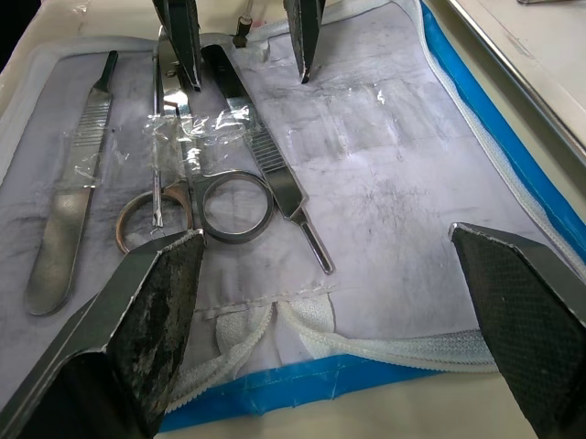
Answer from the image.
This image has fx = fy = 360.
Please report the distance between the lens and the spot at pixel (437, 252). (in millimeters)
around 102 mm
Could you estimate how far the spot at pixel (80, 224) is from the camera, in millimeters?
around 106 mm
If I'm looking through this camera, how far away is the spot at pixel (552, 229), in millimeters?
around 102 mm
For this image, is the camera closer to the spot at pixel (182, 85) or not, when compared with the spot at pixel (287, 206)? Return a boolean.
false
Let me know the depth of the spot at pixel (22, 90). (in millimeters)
around 139 mm
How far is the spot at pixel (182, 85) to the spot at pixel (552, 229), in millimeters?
around 138 mm
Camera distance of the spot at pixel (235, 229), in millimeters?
around 109 mm
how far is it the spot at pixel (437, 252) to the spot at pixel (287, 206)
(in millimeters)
around 45 mm
